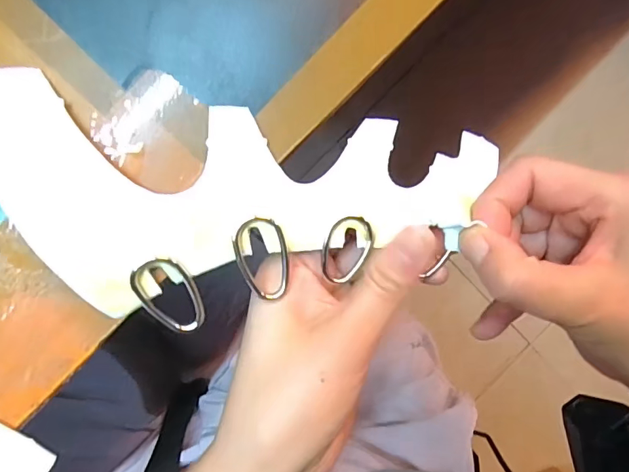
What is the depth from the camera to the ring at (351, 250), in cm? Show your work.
Opposite edges: (363, 217), (327, 280)
Real span across the view ≈ 2.8 cm
Apparent span = sqrt((363 - 327)^2 + (280 - 217)^2) = 73 px
Focal length ≈ 460 px
Depth = focal length * real span / apparent span = 460 * 2.8 / 73 = 17.6 cm
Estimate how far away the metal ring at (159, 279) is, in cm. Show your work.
Opposite edges: (147, 261), (192, 331)
Real span across the view ≈ 3.1 cm
Apparent span = sqrt((192 - 147)^2 + (331 - 261)^2) = 83 px
Depth = focal length * real span / apparent span = 460 * 3.1 / 83 = 17.2 cm
